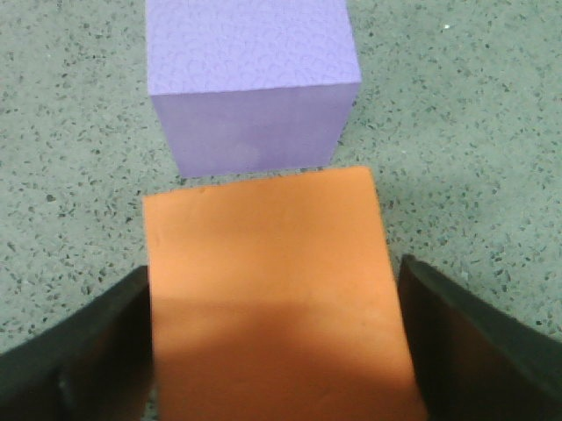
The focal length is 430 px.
What is the Euclidean distance between the spot at pixel [387, 235] and the spot at pixel [85, 261]? In cm, please.

11.4 cm

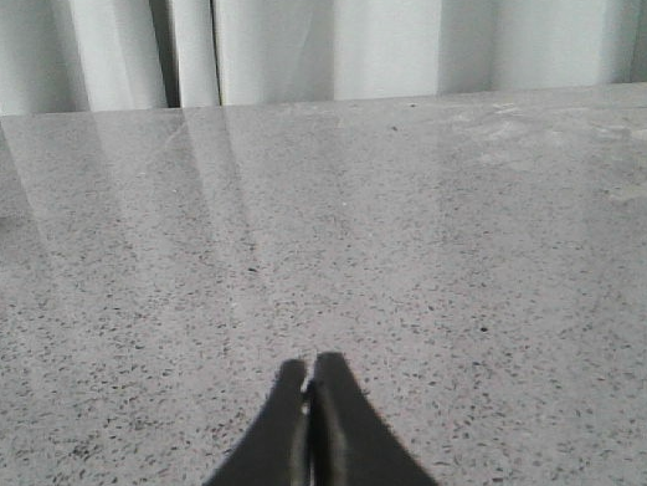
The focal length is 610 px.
What is the Euclidean distance between the spot at pixel [323, 14] and the spot at pixel [615, 126]? In cm, please.

29.5 cm

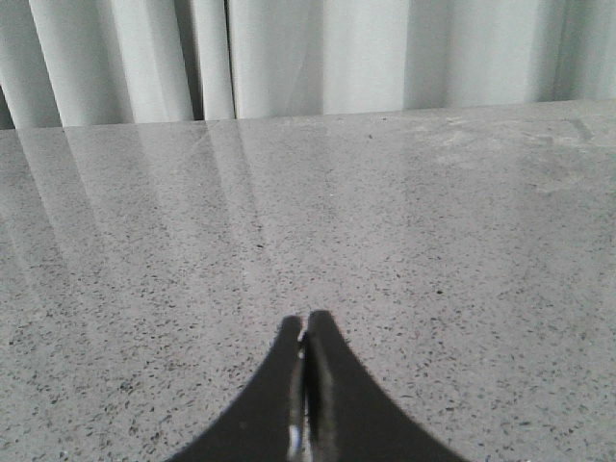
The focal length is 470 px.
What is the Euclidean distance between the spot at pixel [64, 422] and the spot at pixel [405, 311]? In cm, please.

16.9 cm

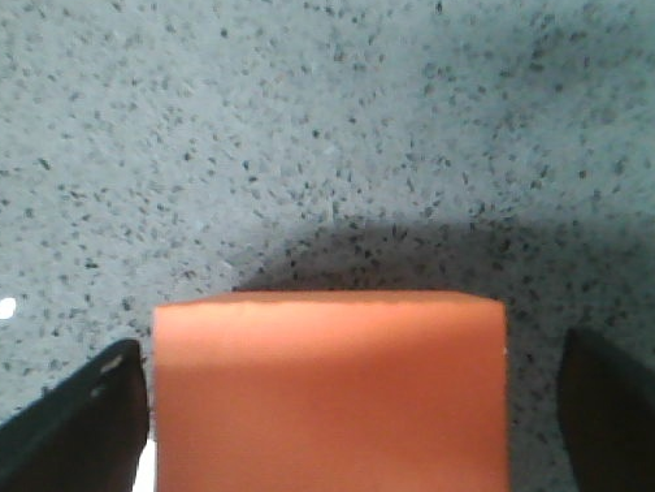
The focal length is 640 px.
What is the Euclidean distance between the spot at pixel [355, 366] and the spot at pixel [385, 195]? In cm, please.

7.2 cm

